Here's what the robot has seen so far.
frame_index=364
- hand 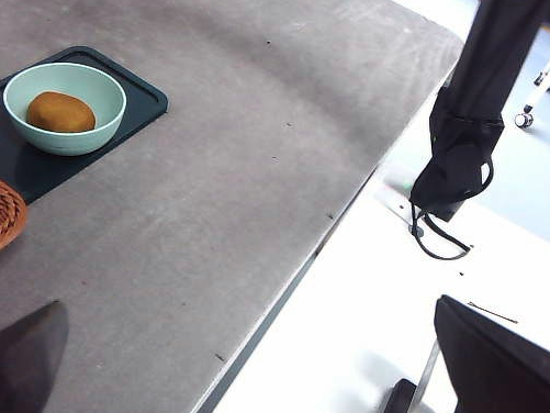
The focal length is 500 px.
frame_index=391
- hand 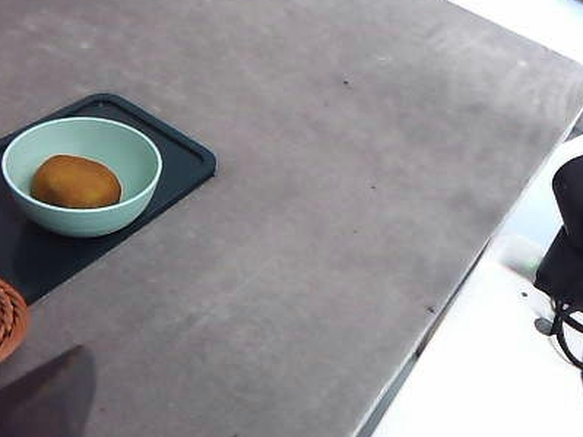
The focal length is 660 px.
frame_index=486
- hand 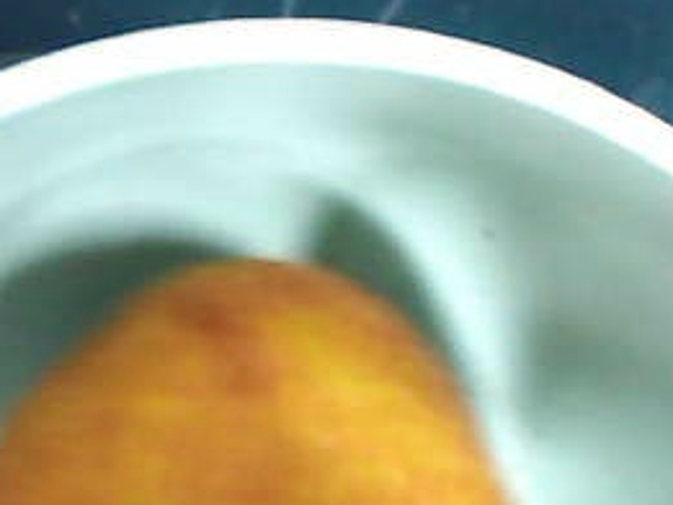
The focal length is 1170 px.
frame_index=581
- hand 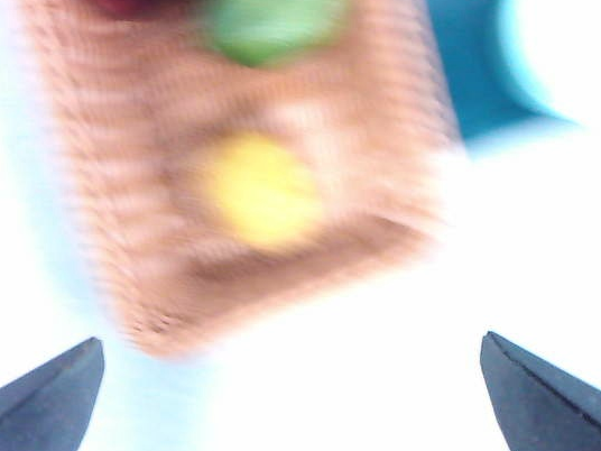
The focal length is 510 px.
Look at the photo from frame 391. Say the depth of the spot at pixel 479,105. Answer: 0.844 metres
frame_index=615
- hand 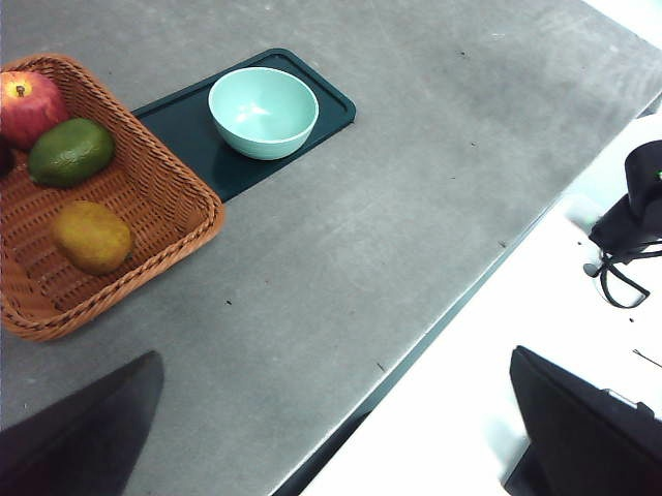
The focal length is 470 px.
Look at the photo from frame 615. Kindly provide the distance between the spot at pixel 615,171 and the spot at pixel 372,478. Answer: 0.532 metres
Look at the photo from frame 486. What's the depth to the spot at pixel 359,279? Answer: 0.149 metres
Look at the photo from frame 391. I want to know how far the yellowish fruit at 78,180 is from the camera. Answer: 0.555 metres
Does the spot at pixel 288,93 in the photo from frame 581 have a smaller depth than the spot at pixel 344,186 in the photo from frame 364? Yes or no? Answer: Yes
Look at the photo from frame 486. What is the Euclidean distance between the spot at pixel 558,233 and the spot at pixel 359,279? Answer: 0.028 metres
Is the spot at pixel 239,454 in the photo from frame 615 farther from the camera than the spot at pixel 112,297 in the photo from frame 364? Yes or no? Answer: No
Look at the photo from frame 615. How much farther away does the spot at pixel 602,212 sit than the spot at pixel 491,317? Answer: 0.107 metres
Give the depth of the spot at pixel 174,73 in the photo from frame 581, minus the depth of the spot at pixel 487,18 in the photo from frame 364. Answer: -0.121 metres
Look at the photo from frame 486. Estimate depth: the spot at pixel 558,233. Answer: 0.132 metres
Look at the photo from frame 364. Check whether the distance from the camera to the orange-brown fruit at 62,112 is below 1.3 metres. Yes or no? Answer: Yes
